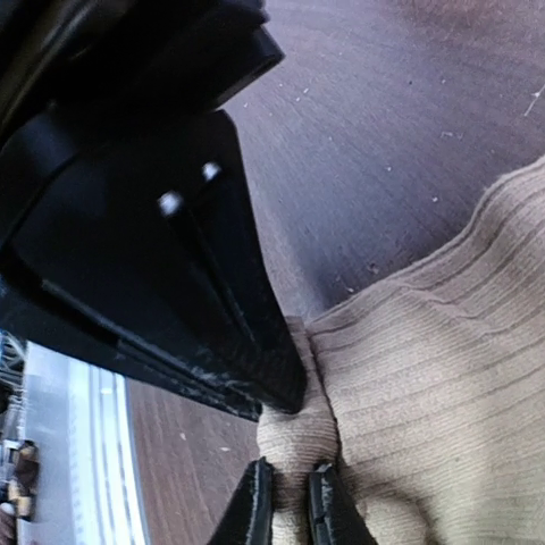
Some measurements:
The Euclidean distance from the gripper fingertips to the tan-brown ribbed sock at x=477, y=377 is 5.4cm.
